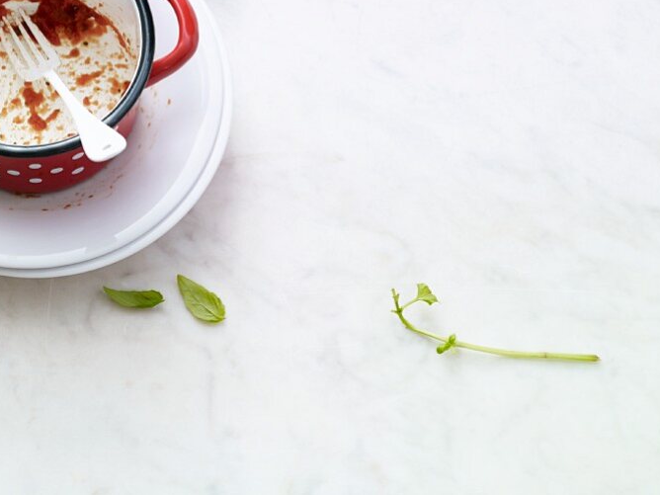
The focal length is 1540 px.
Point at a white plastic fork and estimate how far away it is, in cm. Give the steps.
Location: (47, 69)
Endpoints: (5, 19), (114, 157)
Span in the image = √((114 - 5)² + (157 - 19)²) = 176 px
True span ≈ 9.0 cm
Depth = focal length · true span / span in the image = 1540 · 9.0 / 176 = 78.8 cm
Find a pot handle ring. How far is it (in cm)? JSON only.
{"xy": [184, 37], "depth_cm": 72.2}
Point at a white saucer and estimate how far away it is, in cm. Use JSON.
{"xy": [57, 215], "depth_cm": 76.2}
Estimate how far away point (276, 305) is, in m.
0.825
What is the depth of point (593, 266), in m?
0.845
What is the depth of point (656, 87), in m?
0.874
